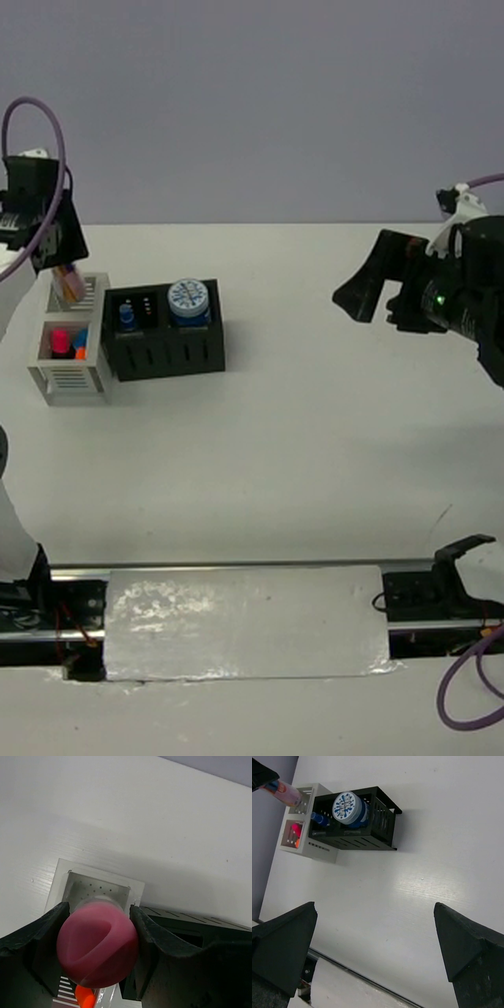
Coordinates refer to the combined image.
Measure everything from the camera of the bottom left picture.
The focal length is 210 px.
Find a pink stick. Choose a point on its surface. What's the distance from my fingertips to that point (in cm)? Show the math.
Where the fingertips would meet: pixel (99, 909), depth ~ 14.9 cm
Pink stick: pixel (97, 942), depth ~ 9.8 cm
Forward = object depth - fingertip depth = 9.8 - 14.9 = -5.1 cm
Right of the fingertips ~ 0.1 cm
Down from the fingertips ~ 1.0 cm
Distance = sqrt(forward**2 + right**2 + down**2) = sqrt((-5.1)**2 + 0.1**2 + 1.0**2) = 5.2 cm
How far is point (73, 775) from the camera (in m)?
0.371
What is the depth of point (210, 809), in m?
0.386
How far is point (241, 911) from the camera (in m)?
0.392
